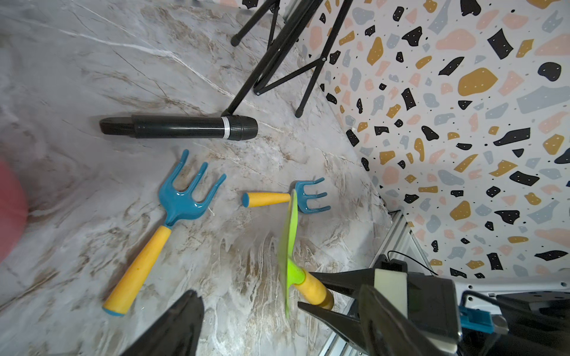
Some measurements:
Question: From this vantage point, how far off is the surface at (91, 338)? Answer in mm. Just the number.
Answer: 216

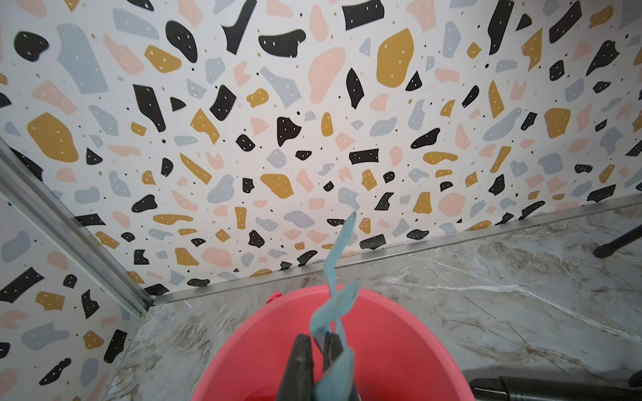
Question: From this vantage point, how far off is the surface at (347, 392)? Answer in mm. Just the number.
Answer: 62

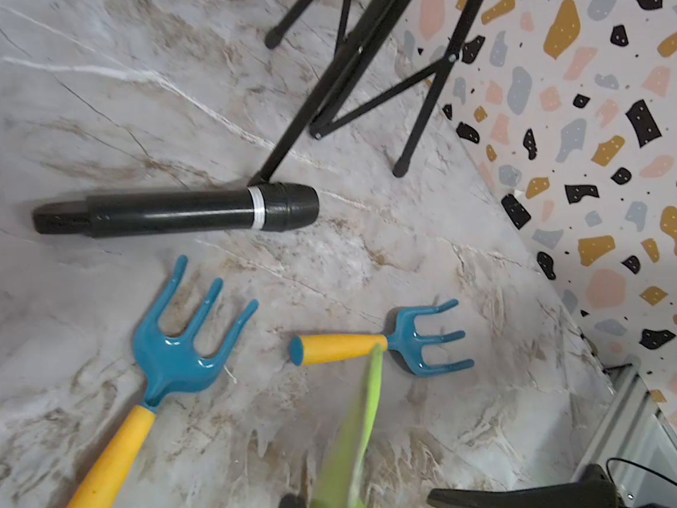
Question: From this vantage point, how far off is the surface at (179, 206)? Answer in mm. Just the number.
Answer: 323

